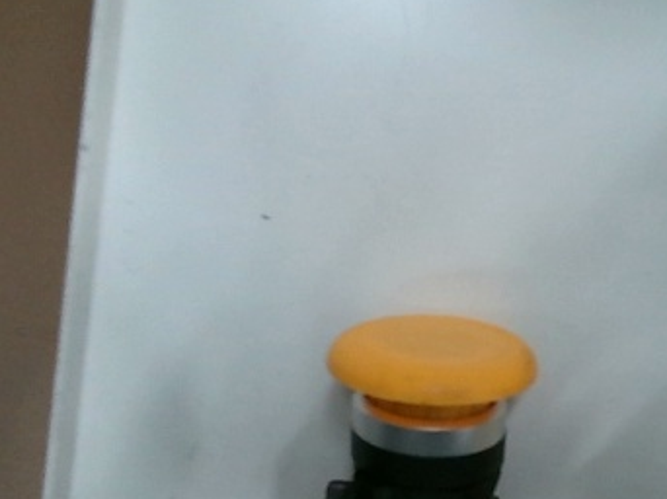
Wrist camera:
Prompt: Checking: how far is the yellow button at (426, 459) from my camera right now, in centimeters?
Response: 14.1

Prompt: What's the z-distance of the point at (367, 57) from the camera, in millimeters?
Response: 157

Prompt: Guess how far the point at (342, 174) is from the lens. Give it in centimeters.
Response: 16.1

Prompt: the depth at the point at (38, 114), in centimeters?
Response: 18.3

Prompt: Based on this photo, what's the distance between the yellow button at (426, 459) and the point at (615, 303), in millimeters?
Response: 53

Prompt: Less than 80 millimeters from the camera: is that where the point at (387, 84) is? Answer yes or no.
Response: No

